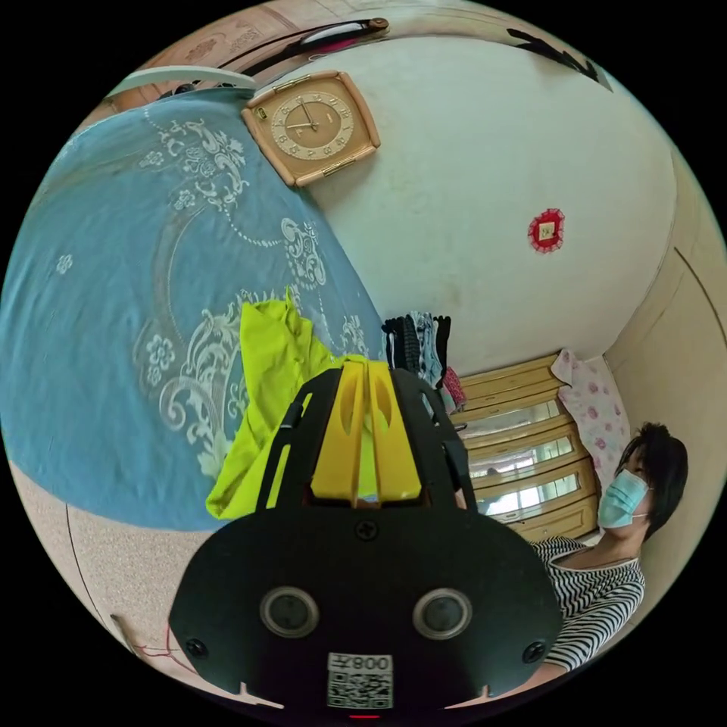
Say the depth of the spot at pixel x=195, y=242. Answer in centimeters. 26.9cm
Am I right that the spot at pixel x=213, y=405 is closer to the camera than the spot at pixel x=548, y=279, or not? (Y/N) Y
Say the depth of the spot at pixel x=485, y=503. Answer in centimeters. 175.9cm
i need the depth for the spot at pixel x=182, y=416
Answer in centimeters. 22.4cm
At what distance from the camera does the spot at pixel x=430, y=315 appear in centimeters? 136.2cm
